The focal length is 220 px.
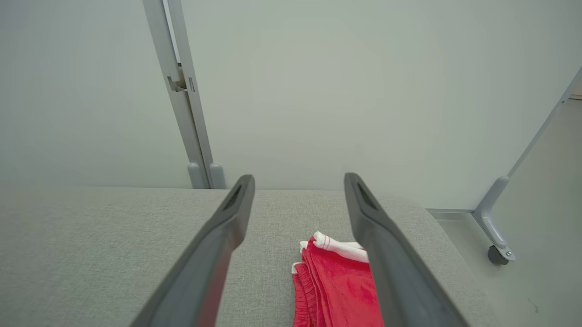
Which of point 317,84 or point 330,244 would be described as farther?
point 317,84

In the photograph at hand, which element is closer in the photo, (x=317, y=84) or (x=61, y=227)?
(x=61, y=227)

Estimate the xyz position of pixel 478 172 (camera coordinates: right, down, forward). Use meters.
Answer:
(0.625, 0.030, 0.723)

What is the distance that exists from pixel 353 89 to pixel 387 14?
0.17 metres

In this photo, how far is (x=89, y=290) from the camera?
0.26 meters

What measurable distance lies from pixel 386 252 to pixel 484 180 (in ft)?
3.03

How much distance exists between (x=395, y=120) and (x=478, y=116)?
23.2cm

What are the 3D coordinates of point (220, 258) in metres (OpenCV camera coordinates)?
(-0.022, 0.030, 0.071)

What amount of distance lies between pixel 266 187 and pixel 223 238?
70.4cm

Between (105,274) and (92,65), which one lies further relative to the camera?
(92,65)

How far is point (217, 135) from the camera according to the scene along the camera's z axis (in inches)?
26.05

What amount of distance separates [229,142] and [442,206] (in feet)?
2.60

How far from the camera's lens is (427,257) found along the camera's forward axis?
1.117 feet

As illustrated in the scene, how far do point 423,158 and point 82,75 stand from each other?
99.5 cm

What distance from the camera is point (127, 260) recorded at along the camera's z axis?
29.9 centimetres

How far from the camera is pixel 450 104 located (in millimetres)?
593

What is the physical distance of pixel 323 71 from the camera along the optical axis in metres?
0.55

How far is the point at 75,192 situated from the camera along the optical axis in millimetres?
420

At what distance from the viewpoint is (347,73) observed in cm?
55.2

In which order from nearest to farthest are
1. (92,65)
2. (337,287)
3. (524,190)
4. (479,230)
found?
(337,287) < (92,65) < (524,190) < (479,230)

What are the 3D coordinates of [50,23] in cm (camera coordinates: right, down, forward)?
(-56.8, -33.3, 48.9)

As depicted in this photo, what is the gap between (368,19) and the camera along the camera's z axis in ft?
1.59

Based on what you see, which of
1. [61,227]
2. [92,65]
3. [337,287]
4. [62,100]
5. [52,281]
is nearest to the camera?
[337,287]
